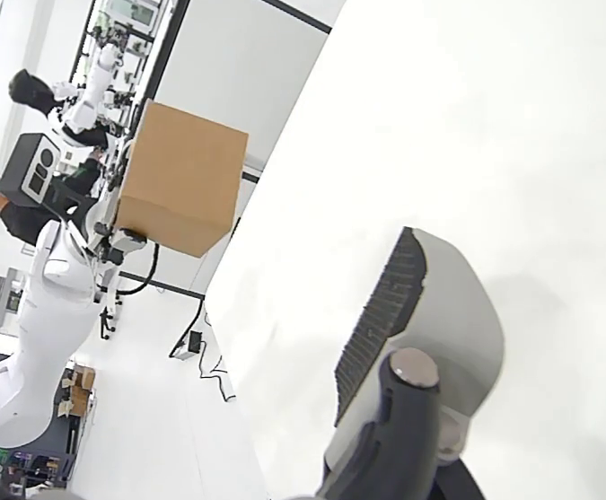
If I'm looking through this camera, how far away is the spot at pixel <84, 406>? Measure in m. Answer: about 4.084 m
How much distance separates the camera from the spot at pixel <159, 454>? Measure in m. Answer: about 2.421 m
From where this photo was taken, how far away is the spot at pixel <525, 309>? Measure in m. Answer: about 0.331 m
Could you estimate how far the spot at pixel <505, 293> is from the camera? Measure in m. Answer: about 0.347 m
